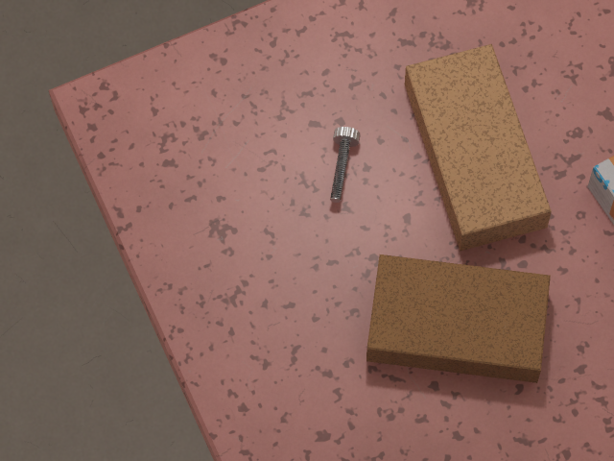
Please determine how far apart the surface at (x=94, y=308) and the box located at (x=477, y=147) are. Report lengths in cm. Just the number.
87.4
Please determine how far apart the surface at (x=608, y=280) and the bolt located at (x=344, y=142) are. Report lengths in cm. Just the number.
16.0
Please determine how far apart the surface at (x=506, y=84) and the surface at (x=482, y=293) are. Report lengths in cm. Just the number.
12.1
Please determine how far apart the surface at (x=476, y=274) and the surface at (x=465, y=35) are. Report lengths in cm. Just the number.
15.3
